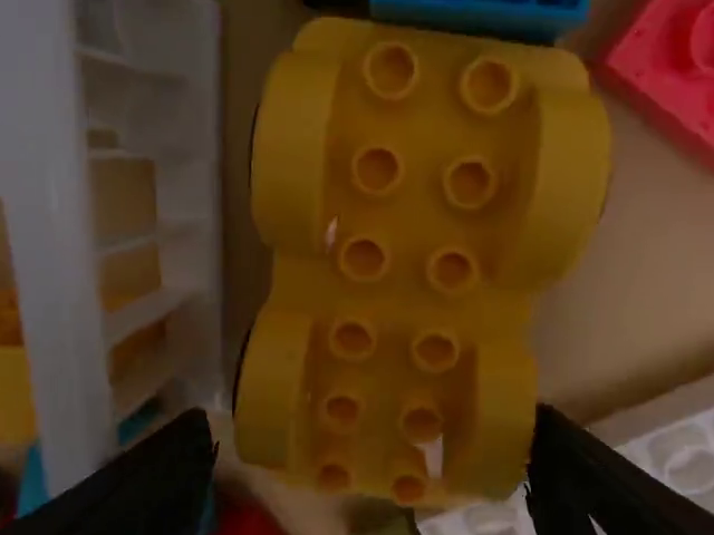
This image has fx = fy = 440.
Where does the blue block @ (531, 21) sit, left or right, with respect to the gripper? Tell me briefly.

Right for the blue block @ (531, 21).

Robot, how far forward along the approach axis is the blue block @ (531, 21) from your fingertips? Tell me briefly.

That'd be 0.9cm.

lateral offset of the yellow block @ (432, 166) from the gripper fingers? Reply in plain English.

1.0cm to the right to line up with the yellow block @ (432, 166).

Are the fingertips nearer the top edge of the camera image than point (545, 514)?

Yes.

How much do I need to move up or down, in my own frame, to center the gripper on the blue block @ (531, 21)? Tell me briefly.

7.8cm up in the tool frame.

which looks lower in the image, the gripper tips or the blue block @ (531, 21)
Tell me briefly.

The gripper tips are lower in the image.

